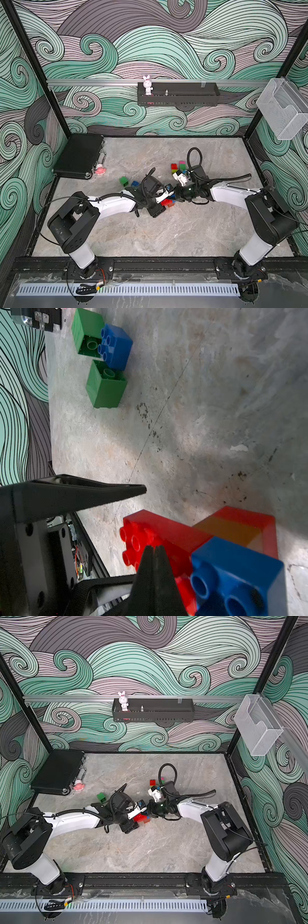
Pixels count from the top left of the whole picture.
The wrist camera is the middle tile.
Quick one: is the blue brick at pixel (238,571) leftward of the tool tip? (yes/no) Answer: no
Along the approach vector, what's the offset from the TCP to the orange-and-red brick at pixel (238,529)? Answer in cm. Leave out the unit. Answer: 1.1
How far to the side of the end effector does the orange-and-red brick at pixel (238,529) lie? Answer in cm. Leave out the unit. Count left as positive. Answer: -4.8
